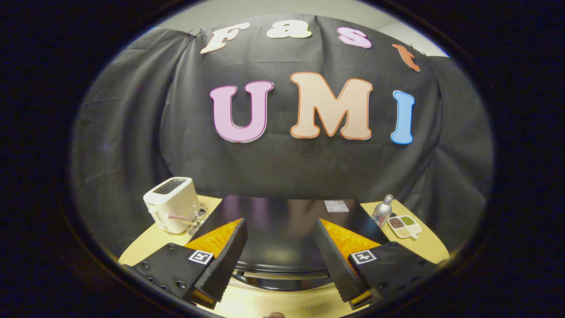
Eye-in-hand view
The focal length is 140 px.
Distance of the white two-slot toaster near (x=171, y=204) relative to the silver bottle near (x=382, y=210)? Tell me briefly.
Approximately 64.9 cm.
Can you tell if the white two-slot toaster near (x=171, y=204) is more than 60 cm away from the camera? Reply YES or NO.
NO
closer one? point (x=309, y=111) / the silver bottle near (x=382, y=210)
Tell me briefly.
The silver bottle near (x=382, y=210) is nearer the lens.
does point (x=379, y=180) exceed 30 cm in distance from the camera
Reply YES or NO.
YES
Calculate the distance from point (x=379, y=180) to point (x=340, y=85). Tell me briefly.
Somewhere around 52.8 cm.
